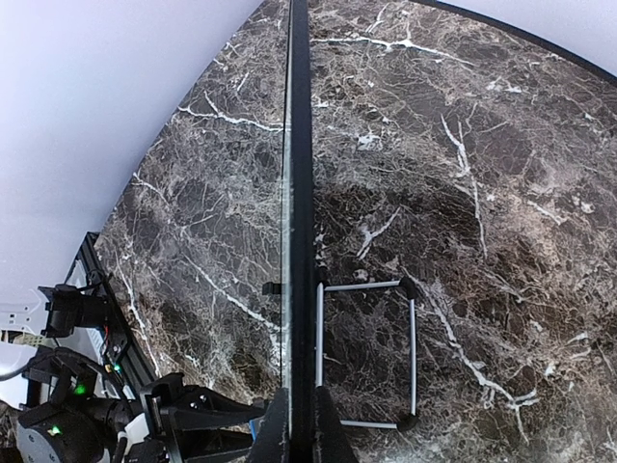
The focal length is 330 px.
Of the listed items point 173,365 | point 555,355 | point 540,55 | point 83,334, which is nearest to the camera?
point 555,355

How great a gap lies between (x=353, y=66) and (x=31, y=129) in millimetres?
568

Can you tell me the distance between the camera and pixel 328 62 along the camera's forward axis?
1.445 feet

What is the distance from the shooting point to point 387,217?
35.0cm

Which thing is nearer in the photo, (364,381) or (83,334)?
(364,381)

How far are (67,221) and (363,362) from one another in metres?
0.659

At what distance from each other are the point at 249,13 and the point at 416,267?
635 mm

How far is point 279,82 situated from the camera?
475mm

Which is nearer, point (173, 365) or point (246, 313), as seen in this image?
point (246, 313)

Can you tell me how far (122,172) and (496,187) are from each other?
2.230 ft

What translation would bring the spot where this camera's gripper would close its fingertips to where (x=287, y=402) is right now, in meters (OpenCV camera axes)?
(-0.003, -0.011, -0.022)

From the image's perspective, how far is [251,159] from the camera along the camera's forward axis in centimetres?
46.1

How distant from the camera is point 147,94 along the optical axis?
575 mm

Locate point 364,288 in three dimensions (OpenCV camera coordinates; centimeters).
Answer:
(6.9, 6.0, 34.2)

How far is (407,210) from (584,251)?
198 millimetres

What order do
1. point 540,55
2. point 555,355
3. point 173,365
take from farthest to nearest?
point 173,365 → point 540,55 → point 555,355

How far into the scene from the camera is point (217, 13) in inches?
22.31

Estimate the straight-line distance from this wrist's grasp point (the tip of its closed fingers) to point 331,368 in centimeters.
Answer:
26.4

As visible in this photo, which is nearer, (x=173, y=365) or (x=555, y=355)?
(x=555, y=355)

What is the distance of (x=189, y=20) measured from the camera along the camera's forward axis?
1.771 feet

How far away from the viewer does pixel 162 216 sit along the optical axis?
52.8 centimetres

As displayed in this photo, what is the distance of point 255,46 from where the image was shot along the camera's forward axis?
0.530 m

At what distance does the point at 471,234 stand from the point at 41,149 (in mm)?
702

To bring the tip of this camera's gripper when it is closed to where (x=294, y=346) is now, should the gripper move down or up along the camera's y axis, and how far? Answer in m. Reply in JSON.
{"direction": "up", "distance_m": 0.025}

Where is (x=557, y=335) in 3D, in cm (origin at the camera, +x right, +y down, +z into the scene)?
(24.6, 9.8, 23.8)

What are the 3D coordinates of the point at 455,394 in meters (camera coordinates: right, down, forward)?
(0.152, 0.159, 0.272)

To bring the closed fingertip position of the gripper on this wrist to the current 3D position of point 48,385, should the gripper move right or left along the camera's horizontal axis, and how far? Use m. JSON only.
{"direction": "left", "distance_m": 0.258}
